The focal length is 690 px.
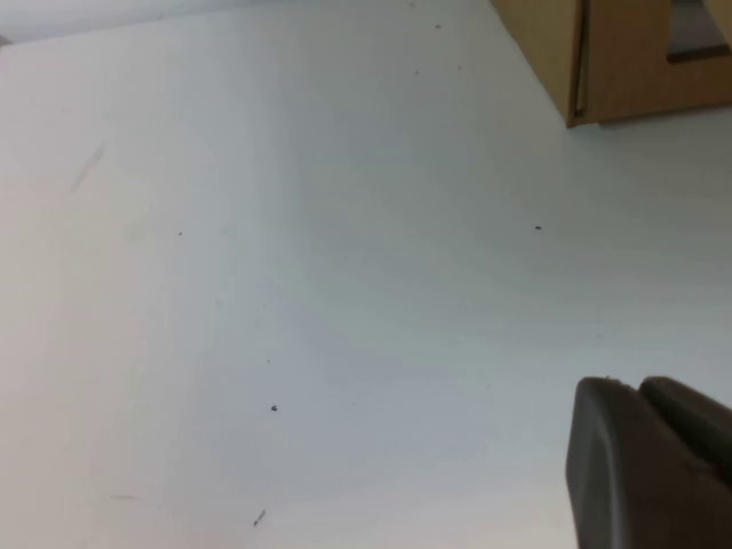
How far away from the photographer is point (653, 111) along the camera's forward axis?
42.4cm

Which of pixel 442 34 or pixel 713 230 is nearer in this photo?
pixel 713 230

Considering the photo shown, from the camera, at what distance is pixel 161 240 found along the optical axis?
39.9cm

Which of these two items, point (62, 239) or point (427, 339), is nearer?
point (427, 339)

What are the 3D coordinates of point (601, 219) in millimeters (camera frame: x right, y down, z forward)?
(123, -32, 359)

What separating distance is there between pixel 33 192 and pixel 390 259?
0.844 feet

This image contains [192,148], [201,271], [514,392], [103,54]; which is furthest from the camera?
[103,54]

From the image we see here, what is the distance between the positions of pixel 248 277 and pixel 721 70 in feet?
0.982

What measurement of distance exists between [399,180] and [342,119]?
9.3 centimetres

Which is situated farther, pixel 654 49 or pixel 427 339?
pixel 654 49

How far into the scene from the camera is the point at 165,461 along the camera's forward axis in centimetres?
28.5

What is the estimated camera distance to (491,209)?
378 millimetres

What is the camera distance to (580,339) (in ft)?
0.984

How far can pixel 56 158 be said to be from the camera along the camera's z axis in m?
0.494

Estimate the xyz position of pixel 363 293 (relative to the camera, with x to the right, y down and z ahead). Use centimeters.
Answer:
(0.1, 0.6, 34.0)

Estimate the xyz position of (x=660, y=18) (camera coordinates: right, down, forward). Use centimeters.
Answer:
(16.6, -14.6, 39.0)

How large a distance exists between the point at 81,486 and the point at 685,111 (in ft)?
1.274

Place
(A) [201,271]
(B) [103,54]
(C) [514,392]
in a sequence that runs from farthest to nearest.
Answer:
1. (B) [103,54]
2. (A) [201,271]
3. (C) [514,392]

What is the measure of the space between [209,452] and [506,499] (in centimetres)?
11.8

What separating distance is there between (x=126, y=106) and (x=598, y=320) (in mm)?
402

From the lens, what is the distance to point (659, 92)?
41.7cm

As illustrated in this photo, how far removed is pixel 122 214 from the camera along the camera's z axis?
0.426 meters

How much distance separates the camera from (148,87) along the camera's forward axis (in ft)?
1.862
